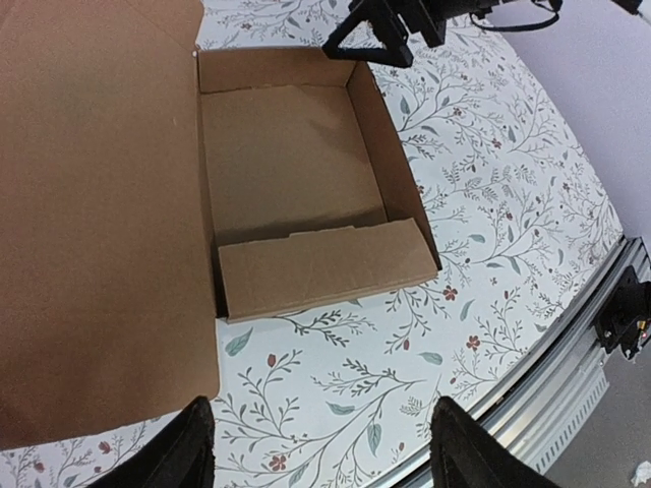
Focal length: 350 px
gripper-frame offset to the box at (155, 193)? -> 110 mm left; 27 mm up; 138 mm forward
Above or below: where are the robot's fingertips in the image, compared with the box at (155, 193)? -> below
